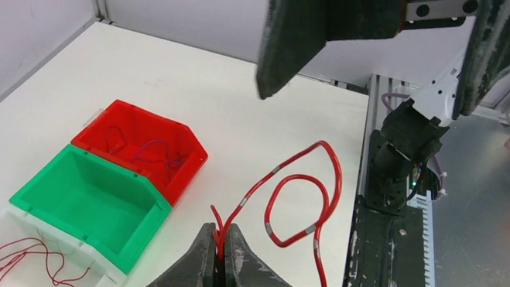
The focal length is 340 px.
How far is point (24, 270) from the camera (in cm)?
46.1
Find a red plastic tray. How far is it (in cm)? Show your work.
Position in the image: (145, 142)
Endpoints: (98, 116), (194, 175)
Apparent size = √((194 − 98)² + (175 − 116)²) = 113 px
True size ≈ 18.4 cm
Depth = focal length × true size ÷ apparent size = 340 × 18.4 ÷ 113 = 55.4 cm
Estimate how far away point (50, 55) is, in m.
0.763
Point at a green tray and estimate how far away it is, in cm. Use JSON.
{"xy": [88, 196], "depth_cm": 54.2}
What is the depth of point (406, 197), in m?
0.580
